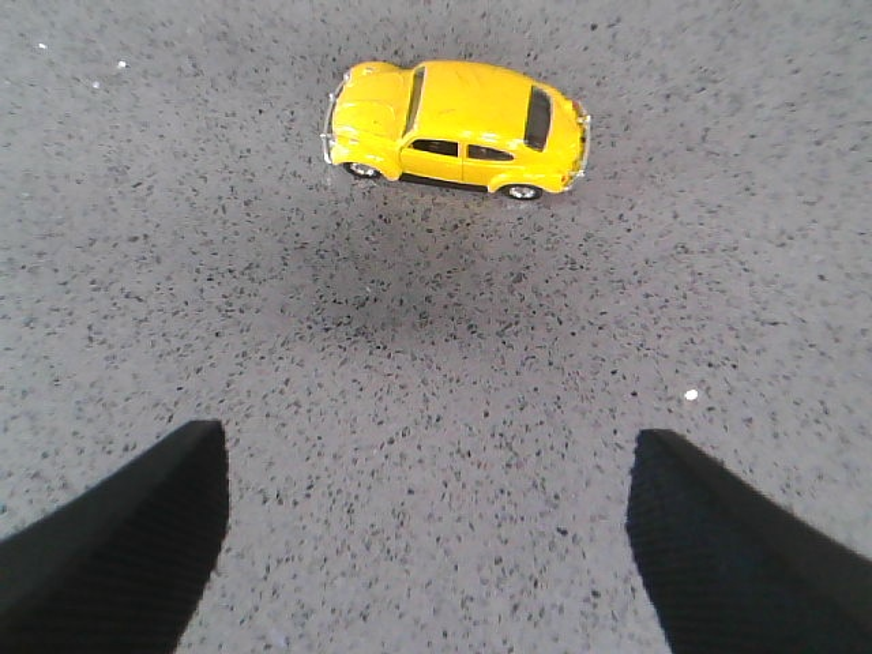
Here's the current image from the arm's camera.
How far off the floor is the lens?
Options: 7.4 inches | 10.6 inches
10.6 inches
